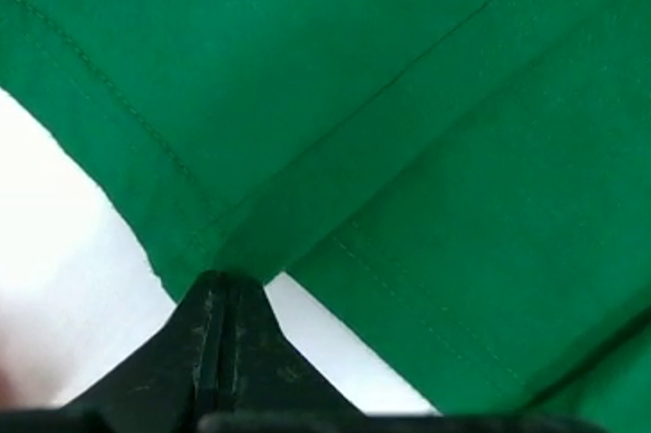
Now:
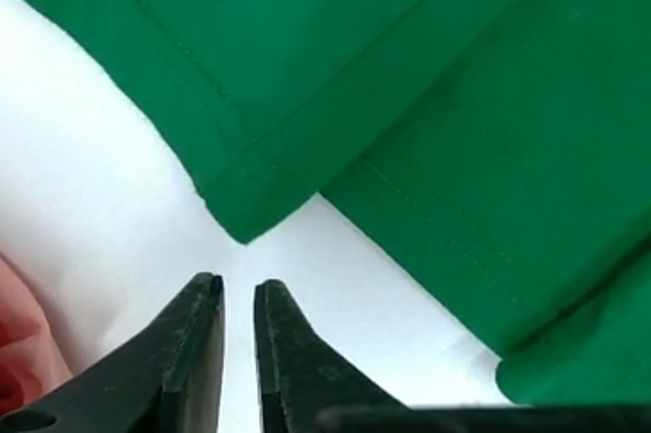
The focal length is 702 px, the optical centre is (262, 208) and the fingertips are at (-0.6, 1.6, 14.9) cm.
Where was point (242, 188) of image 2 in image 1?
[199, 266]
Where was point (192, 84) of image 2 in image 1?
[147, 154]
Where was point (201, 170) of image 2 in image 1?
[155, 244]
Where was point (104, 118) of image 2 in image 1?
[52, 183]
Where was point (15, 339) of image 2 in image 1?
out of view
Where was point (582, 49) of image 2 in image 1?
[563, 134]
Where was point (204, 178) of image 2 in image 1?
[158, 252]
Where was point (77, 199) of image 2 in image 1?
[22, 263]
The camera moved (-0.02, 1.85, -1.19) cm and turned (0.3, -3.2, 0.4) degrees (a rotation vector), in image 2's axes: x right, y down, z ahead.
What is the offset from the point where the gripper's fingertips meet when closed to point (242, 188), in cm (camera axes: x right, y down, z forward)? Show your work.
Same point in image 1: (199, 266)
Lens distortion: small
With the camera's turn undone = (199, 266) rotated by (-0.3, 3.2, -0.4) degrees = (239, 270)
Shift in y = 270 - 188 = 82 px
Pixels from centre = 270 - 208 = 62 px
Depth = (focal length * move down - pixels from centre * move ahead) / shift = (702 * 1.85 - 62 * (-1.19)) / 82 = (1298.7 - (-73.78)) / 82 = 1372.48 / 82 = 16.7 cm
Right of the camera = (x - centre x) * depth / focal length = (242 - 262) * 16.7 / 702 = -0.5 cm
Down from the camera = (y - centre y) * depth / focal length = (188 - 208) * 16.7 / 702 = -0.5 cm
From the fingertips = (right, down, depth) - fingertips = (-0.5, -0.5, 16.7) - (-0.6, 1.6, 14.9) = (0.1, -2.1, 1.8) cm
Between the fingers? no
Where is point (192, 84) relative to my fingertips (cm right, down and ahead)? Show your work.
Same point in image 1: (147, 154)
Lens distortion: small
With the camera's turn undone = (147, 154) rotated by (-0.3, 3.2, -0.4) degrees = (187, 159)
Shift in y = 159 - 84 = 75 px
Pixels from centre = 159 - 208 = -49 px
Depth = (focal length * move down - pixels from centre * move ahead) / shift = (702 * 1.85 - (-49) * (-1.19)) / 75 = (1298.7 - 58.31) / 75 = 1240.39 / 75 = 16.5 cm
Right of the camera = (x - centre x) * depth / focal length = (192 - 262) * 16.5 / 702 = -1.6 cm
Down from the camera = (y - centre y) * depth / focal length = (84 - 208) * 16.5 / 702 = -2.9 cm
From the fingertips = (right, down, depth) - fingertips = (-1.6, -2.9, 16.5) - (-0.6, 1.6, 14.9) = (-1.0, -4.5, 1.6) cm
Between the fingers? no
